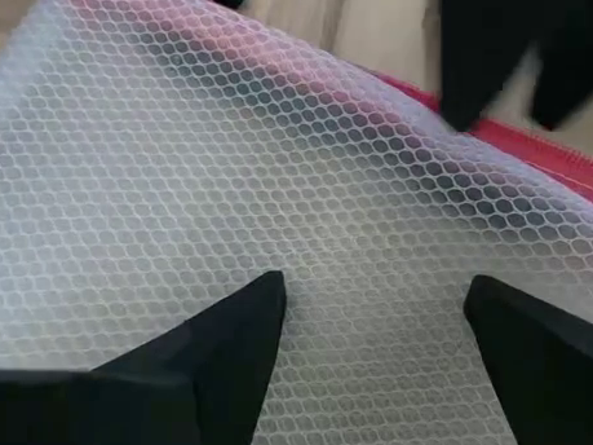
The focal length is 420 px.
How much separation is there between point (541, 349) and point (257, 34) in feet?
0.43

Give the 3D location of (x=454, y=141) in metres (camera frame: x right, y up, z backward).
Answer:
(0.049, 0.025, -0.127)

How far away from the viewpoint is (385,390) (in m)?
0.11

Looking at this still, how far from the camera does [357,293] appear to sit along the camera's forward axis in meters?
0.12

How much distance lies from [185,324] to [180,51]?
0.12 metres

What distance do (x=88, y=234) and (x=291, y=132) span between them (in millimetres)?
72

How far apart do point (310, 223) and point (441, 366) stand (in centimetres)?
5.6

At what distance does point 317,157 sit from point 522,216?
2.60 inches

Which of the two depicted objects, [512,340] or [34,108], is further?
[34,108]

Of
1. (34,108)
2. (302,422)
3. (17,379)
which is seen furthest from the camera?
(34,108)

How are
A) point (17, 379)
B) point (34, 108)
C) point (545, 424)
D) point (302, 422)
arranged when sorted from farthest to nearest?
point (34, 108), point (302, 422), point (545, 424), point (17, 379)

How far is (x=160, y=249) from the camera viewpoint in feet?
0.44

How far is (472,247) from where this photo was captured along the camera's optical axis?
120 millimetres

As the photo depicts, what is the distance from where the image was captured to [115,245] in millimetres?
135

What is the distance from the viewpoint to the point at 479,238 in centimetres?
12.0

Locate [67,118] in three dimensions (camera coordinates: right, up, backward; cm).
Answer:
(-7.8, 3.6, -15.2)

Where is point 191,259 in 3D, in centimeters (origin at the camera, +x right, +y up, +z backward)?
(-3.1, -1.1, -13.1)

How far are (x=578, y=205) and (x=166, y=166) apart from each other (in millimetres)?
130

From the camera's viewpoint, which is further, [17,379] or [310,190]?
[310,190]

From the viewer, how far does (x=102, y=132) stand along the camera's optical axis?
0.491 feet

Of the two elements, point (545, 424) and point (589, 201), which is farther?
point (589, 201)

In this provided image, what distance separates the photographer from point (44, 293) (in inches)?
5.26

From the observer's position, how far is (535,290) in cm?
11.5
